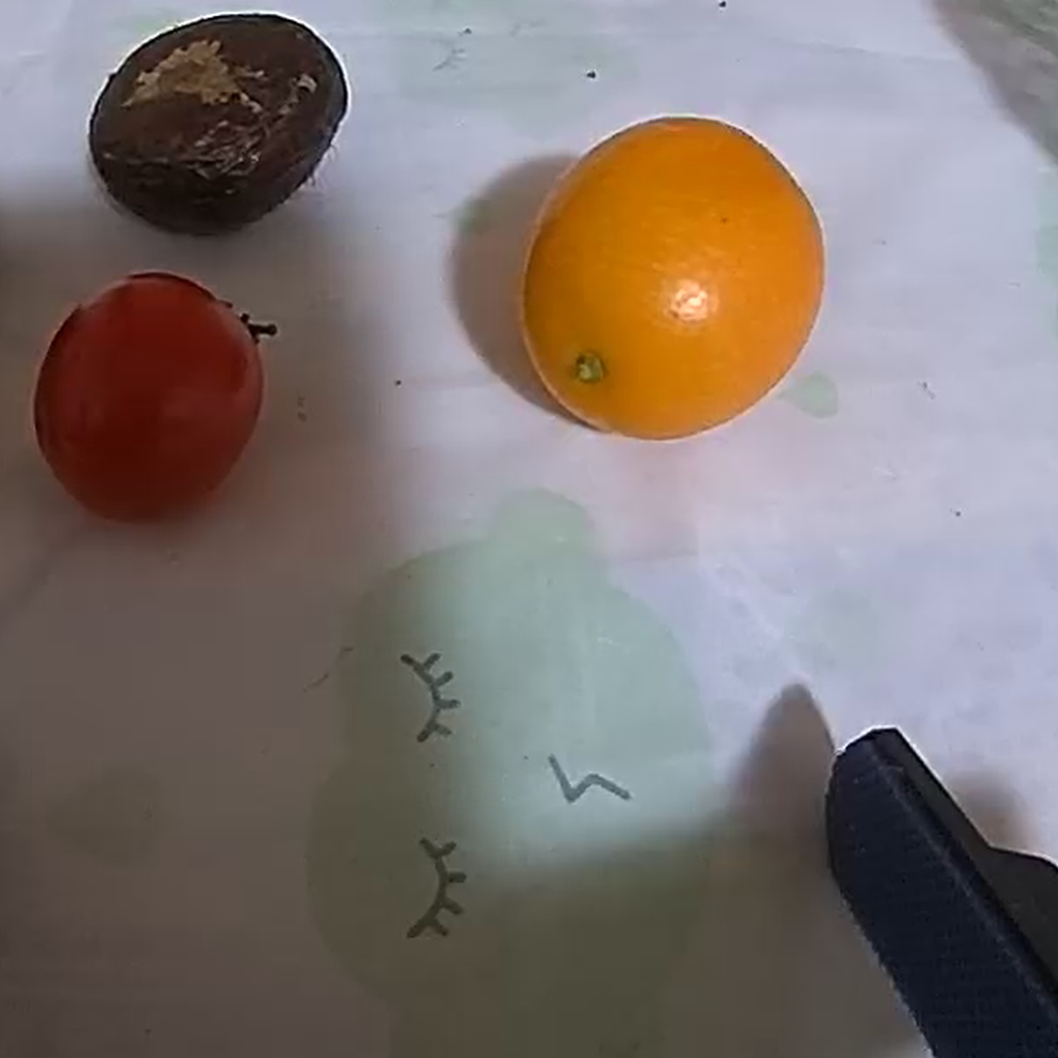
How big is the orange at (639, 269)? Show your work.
Physical size ≈ 3.6 cm
Edge pixels: (529, 244), (817, 312)
Size in the image = √((817 − 529)² + (312 − 244)²) = 296 px
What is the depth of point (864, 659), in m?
0.119
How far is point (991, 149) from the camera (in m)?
0.176
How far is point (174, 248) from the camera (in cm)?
16.1
